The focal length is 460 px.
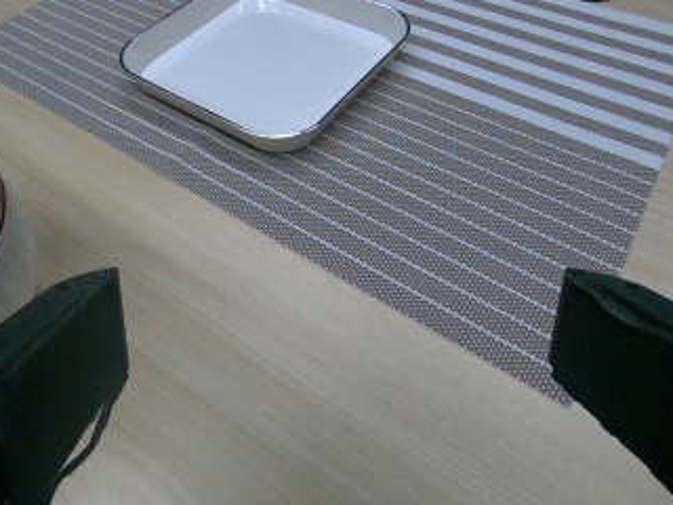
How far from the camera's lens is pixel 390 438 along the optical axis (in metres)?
0.179

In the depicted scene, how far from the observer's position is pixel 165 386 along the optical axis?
0.609 feet

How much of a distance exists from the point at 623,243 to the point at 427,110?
0.418 feet

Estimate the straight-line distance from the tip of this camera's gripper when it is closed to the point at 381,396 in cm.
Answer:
9.3

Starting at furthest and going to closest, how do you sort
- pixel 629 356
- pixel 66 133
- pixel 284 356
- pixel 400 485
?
pixel 66 133, pixel 284 356, pixel 400 485, pixel 629 356

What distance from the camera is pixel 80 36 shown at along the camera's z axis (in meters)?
0.324

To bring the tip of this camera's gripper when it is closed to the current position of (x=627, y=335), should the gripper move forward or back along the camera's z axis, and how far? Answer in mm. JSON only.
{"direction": "back", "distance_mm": 37}

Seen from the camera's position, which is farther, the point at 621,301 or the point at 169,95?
the point at 169,95

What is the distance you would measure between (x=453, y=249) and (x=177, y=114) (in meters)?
0.183

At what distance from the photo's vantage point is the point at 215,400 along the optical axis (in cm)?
18.3

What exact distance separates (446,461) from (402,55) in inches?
10.03

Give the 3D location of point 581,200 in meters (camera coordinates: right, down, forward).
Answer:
(0.126, -0.027, 0.248)

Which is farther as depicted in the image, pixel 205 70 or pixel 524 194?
pixel 205 70

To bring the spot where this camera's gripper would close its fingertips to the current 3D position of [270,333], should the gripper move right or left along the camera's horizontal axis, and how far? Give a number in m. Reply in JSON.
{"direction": "left", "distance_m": 0.029}

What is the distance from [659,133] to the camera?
0.277m

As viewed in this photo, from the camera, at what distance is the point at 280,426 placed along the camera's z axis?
18.0 cm

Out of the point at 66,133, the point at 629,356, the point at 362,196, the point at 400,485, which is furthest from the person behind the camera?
the point at 66,133

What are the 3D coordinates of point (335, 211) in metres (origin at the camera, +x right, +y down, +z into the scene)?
(-0.001, -0.021, 0.239)

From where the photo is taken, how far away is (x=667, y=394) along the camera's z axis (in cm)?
7.0

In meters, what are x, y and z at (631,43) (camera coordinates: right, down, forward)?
(0.200, -0.143, 0.327)

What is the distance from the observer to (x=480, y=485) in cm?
17.2

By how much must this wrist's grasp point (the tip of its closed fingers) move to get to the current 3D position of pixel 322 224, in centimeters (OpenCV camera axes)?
(-0.7, -2.1, 12.2)

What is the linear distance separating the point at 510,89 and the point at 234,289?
0.706 feet

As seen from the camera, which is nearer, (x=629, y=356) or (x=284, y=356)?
(x=629, y=356)

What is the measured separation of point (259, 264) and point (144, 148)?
0.109 metres

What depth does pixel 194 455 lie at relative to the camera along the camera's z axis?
0.564ft

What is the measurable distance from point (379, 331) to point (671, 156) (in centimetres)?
19.8
